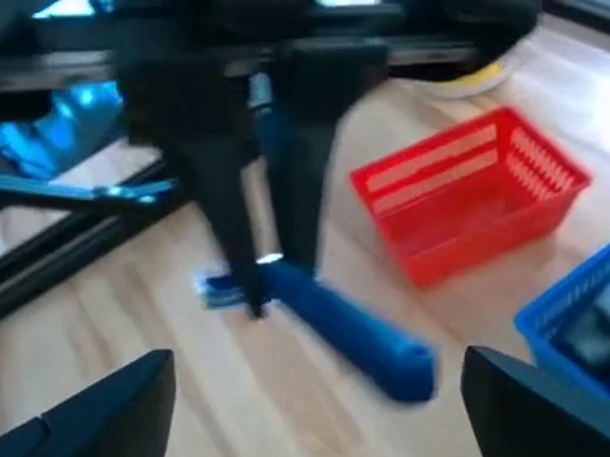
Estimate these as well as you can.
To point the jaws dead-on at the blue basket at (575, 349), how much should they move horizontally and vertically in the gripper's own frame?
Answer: Right: 17.1 cm, down: 9.3 cm.
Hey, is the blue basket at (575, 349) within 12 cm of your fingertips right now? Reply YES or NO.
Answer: NO.
